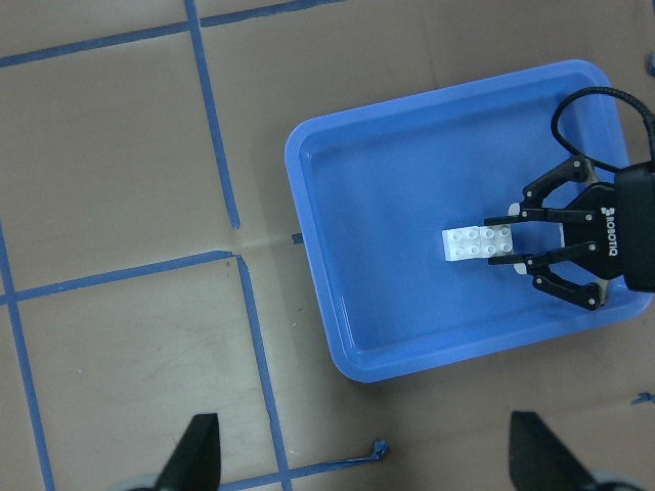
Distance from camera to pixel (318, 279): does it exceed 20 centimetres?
yes
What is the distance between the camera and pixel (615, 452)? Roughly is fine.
Approximately 50 centimetres.
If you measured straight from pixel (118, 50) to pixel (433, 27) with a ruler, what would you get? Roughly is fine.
Around 33 centimetres, point to point.
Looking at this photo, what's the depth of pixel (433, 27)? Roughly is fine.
Maybe 50 centimetres.
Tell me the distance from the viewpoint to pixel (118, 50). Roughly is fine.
About 49 centimetres from the camera.
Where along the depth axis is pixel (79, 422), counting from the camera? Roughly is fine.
Roughly 49 centimetres.
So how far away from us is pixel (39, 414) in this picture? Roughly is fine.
49 centimetres, roughly.
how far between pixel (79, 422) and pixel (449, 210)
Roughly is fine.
I'd say 45 centimetres.
